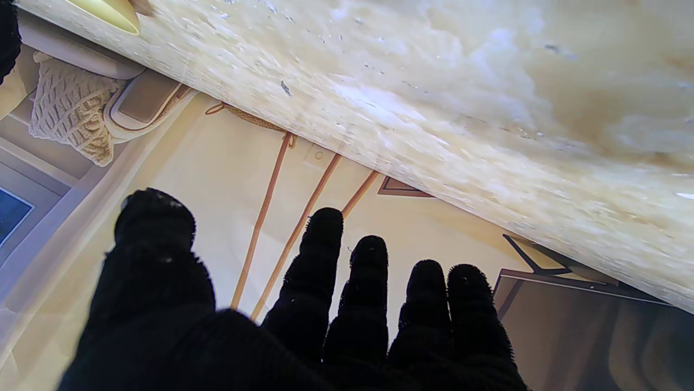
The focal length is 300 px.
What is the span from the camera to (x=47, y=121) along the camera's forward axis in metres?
0.565

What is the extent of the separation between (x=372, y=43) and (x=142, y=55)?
0.501m

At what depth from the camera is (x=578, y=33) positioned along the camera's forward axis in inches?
3.16

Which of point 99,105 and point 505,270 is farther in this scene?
point 99,105

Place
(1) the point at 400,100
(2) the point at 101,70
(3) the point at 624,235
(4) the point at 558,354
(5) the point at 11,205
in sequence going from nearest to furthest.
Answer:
(1) the point at 400,100 < (3) the point at 624,235 < (4) the point at 558,354 < (5) the point at 11,205 < (2) the point at 101,70

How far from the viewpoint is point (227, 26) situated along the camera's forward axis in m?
0.192

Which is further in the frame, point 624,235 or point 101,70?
point 101,70

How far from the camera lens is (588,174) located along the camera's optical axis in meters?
0.155

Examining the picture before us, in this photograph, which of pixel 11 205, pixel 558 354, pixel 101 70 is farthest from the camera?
pixel 101 70

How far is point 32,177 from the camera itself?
53.5 cm

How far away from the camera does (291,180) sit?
1.703ft

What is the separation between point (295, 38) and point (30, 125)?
70.6 cm

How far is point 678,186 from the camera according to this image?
0.127 meters

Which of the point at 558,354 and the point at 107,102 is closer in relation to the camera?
the point at 558,354

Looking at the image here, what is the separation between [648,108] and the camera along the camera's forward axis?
9.4 centimetres

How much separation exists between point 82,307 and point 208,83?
16.46 inches

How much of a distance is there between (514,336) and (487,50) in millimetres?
462

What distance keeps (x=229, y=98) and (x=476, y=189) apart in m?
0.406

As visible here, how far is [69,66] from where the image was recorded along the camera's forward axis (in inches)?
23.54

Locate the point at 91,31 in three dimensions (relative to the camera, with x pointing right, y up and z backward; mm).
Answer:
(-414, 276, -477)

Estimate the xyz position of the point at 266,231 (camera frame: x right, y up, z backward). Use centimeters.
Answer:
(-13.3, -5.3, -50.7)

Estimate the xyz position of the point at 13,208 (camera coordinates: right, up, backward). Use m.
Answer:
(-0.591, -0.014, -0.518)

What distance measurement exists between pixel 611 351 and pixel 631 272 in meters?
0.179
